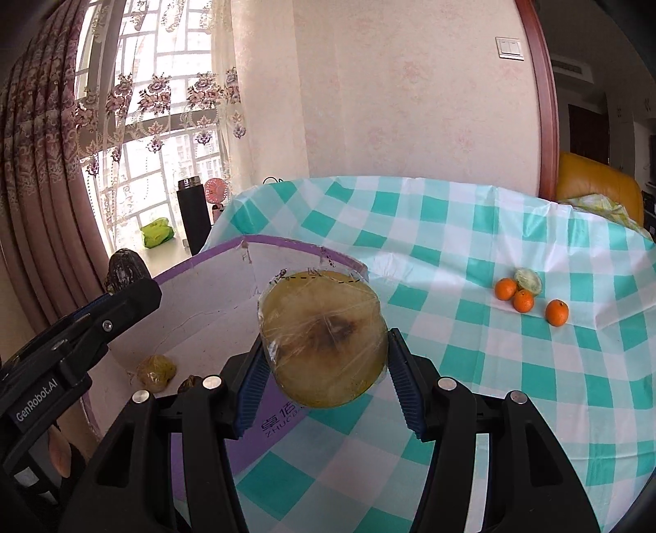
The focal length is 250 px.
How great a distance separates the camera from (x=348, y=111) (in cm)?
90.6

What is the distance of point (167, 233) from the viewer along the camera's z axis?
81.6cm

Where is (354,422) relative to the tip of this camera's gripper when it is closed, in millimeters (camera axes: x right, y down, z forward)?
(25, 120, 100)

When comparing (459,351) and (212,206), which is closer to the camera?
(459,351)

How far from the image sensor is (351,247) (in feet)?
1.597

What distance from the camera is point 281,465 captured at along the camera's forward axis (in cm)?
18.9

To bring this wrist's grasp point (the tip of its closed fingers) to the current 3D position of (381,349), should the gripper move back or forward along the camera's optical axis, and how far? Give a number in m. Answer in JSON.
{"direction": "back", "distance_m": 0.020}

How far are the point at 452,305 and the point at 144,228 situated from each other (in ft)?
3.432

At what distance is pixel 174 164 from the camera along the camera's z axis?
3.324 ft

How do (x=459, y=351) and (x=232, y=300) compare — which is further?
(x=232, y=300)

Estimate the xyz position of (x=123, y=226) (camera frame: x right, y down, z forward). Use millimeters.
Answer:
(-914, -201, 829)

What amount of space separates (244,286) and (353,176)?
0.376m

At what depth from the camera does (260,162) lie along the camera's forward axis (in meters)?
1.022

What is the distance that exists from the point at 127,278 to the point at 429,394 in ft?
0.497

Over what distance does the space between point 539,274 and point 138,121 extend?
1343mm

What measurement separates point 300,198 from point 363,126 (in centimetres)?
61.9

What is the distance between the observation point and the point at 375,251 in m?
0.462

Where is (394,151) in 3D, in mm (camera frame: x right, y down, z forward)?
(249, -468, 879)

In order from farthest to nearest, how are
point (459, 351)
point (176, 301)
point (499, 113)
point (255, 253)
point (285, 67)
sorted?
point (285, 67) > point (499, 113) > point (255, 253) > point (176, 301) > point (459, 351)

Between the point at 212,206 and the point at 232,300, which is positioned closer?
the point at 232,300

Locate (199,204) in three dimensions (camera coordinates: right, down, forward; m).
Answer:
(-0.294, -0.152, 0.502)

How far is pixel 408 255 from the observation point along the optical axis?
0.456m

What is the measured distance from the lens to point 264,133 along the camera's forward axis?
0.933 m

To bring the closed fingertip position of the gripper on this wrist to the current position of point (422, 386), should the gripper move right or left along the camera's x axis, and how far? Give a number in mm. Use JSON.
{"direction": "right", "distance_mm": 30}

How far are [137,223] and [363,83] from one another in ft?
3.814

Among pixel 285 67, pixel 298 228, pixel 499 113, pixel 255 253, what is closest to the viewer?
pixel 255 253

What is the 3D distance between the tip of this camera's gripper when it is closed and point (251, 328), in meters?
0.282
